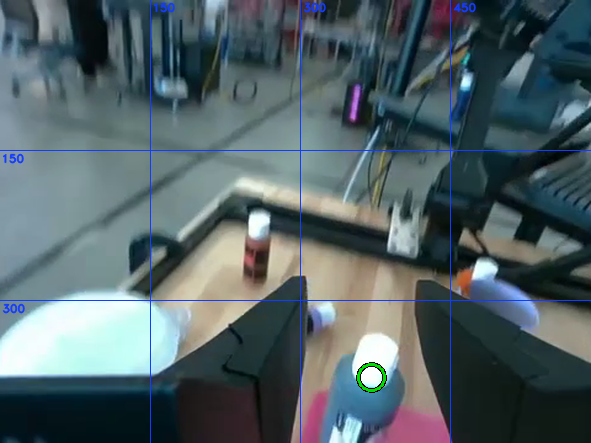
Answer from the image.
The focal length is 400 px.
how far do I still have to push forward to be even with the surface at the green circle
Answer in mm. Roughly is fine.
110 millimetres ahead.

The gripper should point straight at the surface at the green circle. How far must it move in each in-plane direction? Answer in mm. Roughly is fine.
The move is 18 millimetres right and 123 millimetres down.

